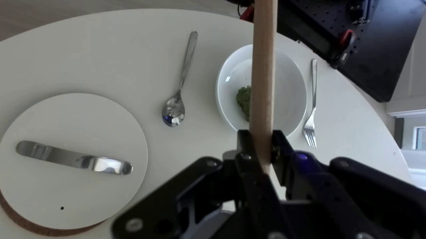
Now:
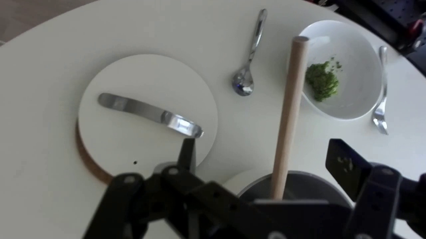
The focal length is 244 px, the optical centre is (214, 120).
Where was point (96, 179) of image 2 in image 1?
[23, 229]
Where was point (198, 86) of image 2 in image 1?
[126, 121]
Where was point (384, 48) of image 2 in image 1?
[315, 61]
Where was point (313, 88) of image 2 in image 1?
[243, 111]
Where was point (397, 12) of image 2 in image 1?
[329, 23]
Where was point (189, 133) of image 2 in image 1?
[117, 171]
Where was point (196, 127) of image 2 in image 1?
[124, 164]
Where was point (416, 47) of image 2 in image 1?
[342, 60]
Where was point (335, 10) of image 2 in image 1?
hidden
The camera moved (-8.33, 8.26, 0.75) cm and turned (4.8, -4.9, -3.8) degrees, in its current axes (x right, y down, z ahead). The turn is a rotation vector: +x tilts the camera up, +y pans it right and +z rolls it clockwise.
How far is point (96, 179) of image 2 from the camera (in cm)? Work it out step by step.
Match in image 1: (23, 229)
Lens distortion: small
With the camera's turn undone = (23, 229) rotated by (-4.8, 4.9, 3.8) degrees = (41, 235)
Disparity in y = 235 − 179 = 56 px
Pixels from centre = 235 − 120 = 115 px
Depth = (focal length × move down − pixels from centre × move ahead) / disparity = (244 × 8.26 − 115 × 0.75) / 56 = (2015.44 − 86.25) / 56 = 1929.19 / 56 = 34.4 cm
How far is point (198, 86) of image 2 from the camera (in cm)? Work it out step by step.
Match in image 1: (126, 121)
Lens distortion: small
With the camera's turn undone = (126, 121) rotated by (-4.8, 4.9, 3.8) degrees = (148, 136)
Disparity in x = 148 − 198 = -50 px
Pixels from centre = 148 − 214 = -66 px
Depth = (focal length × move right − pixels from centre × move ahead) / disparity = (244 × (-8.33) − (-66) × 0.75) / (-50) = (-2032.52 − (-49.5)) / (-50) = -1983.02 / (-50) = 39.7 cm
